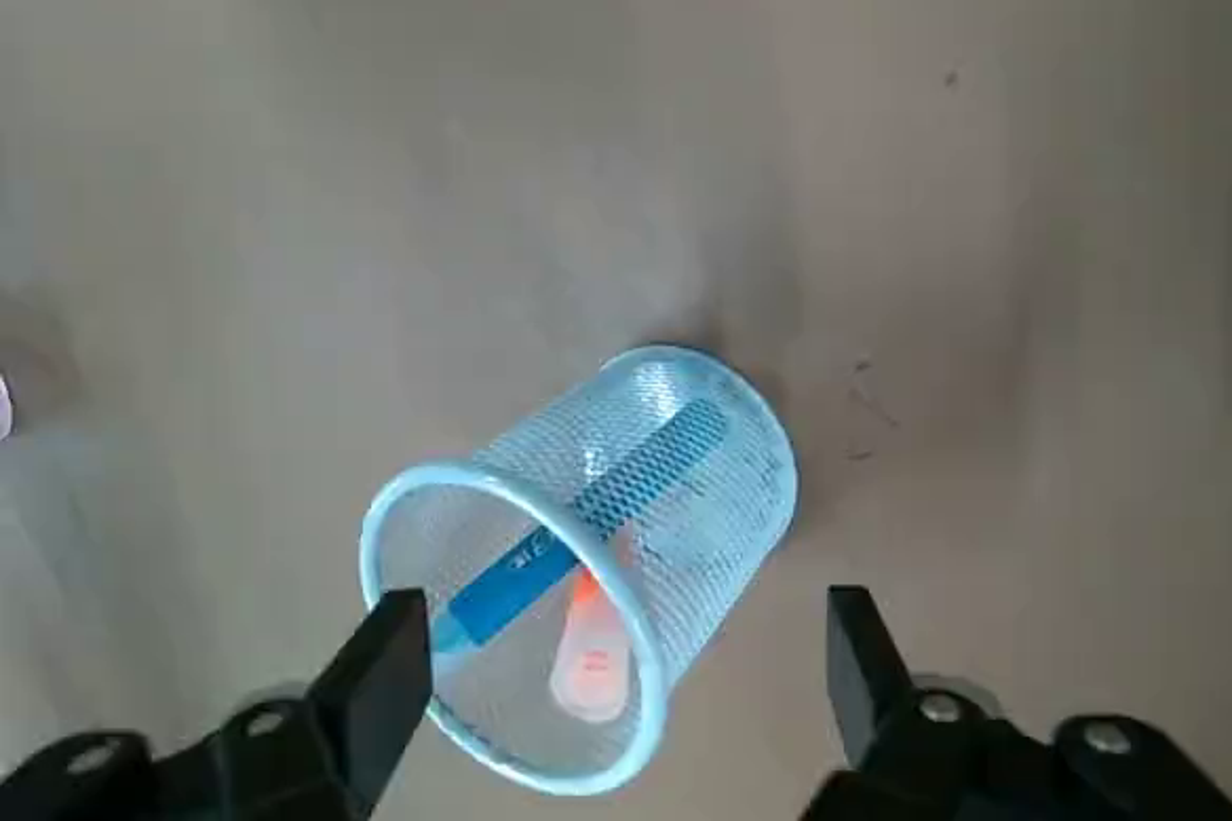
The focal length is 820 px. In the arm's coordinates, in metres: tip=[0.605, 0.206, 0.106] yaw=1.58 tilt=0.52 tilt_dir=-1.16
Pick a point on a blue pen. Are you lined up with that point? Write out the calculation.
Blue pen: pixel (600, 516)
Going straight down, the gripper lands at: (816, 398)
Error right in the picture ≈ -0.024 m
Error up in the picture ≈ -0.001 m
Picture right, in the arm's axes = (cos(yaw), sin(yaw)) = (cos(1.58), sin(1.58)) = (-0.009, 1.000)
Picture up, in the arm's axes = (-sin(yaw), cos(yaw)) = (-1.000, -0.009)
Move = error right * picture right + error up * picture up = -0.024 * (-0.009, 1.000) + (-0.001) * (-1.000, -0.009) = (0.001, -0.024) m
Target = tip + move = (0.605, 0.206) + (0.001, -0.024) = (0.606, 0.182) m
Length of the move = sqrt(0.001^2 + (-0.024)^2) = 0.024 m
Lined up (within 0.02 m)? 0.024 >= 0.02, so no
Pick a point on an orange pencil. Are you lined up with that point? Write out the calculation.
Orange pencil: pixel (591, 634)
Going straight down, the gripper lands at: (816, 398)
Error right in the picture ≈ -0.047 m
Error up in the picture ≈ -0.062 m
Picture right, in the arm's axes = (cos(yaw), sin(yaw)) = (cos(1.58), sin(1.58)) = (-0.009, 1.000)
Picture up, in the arm's axes = (-sin(yaw), cos(yaw)) = (-1.000, -0.009)
Move = error right * picture right + error up * picture up = -0.047 * (-0.009, 1.000) + (-0.062) * (-1.000, -0.009) = (0.062, -0.046) m
Target = tip + move = (0.605, 0.206) + (0.062, -0.046) = (0.667, 0.160) m
Length of the move = sqrt(0.062^2 + (-0.046)^2) = 0.077 m
Lined up (within 0.02 m)? 0.077 >= 0.02, so no
